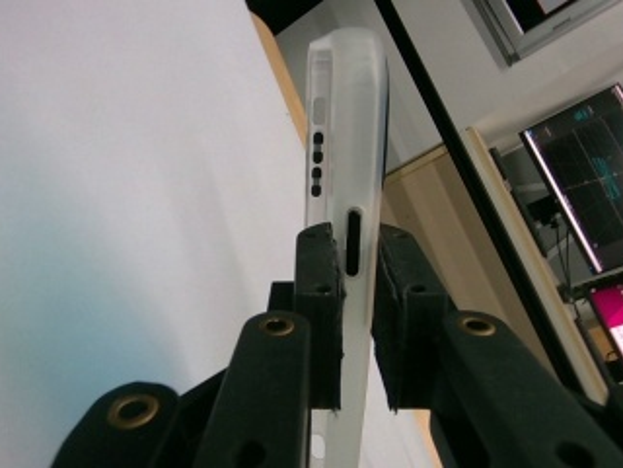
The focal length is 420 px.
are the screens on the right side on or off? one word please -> on
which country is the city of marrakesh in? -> marrakesh is in morocco.
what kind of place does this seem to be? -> it looks like an indoor workspace or lab with a white work surface and some monitors.
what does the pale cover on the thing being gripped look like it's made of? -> it looks like translucent plastic or silicone.
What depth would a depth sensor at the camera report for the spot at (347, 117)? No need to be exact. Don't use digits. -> eight centimetres
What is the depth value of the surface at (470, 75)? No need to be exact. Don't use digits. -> one hundred thirty-one centimetres
